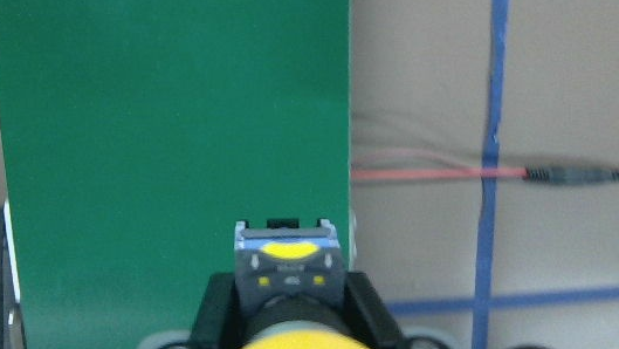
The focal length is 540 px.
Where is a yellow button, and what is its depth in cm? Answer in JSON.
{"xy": [284, 251], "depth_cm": 15.2}
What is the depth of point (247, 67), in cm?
22.9
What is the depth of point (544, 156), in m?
0.319
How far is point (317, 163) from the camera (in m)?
0.238
